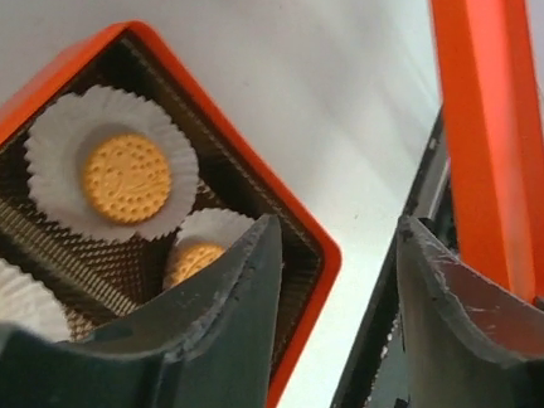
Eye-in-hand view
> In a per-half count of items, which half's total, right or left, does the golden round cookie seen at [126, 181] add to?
left
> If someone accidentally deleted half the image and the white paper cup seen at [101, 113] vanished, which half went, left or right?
left
